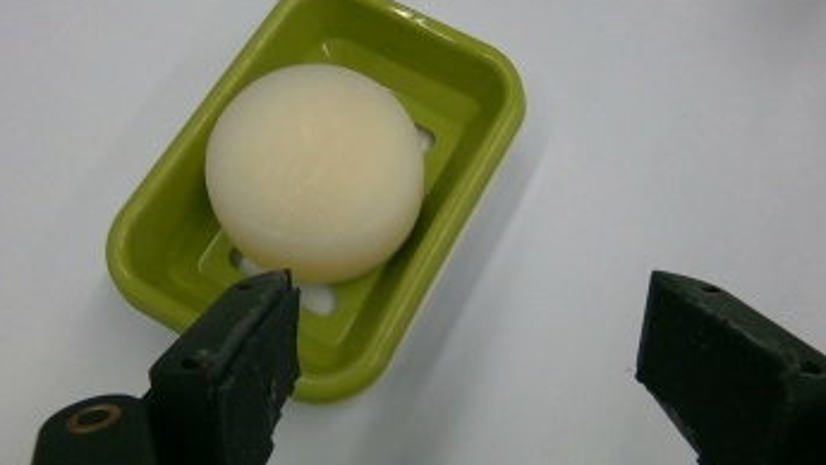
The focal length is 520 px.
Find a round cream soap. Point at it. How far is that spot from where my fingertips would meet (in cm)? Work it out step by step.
Where the fingertips would meet: pixel (468, 305), depth: about 11.4 cm
Round cream soap: pixel (314, 171), depth: about 15.0 cm
Forward = object depth - fingertip depth = 15.0 - 11.4 = 3.6 cm
Right of the fingertips: about -4.1 cm
Down from the fingertips: about -3.6 cm
Straight-line distance = sqrt(forward^2 + right^2 + down^2) = sqrt(3.6^2 + (-4.1)^2 + (-3.6)^2) = 6.5 cm
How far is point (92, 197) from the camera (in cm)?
19.9
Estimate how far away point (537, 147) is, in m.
0.21
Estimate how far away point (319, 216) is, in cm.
14.9
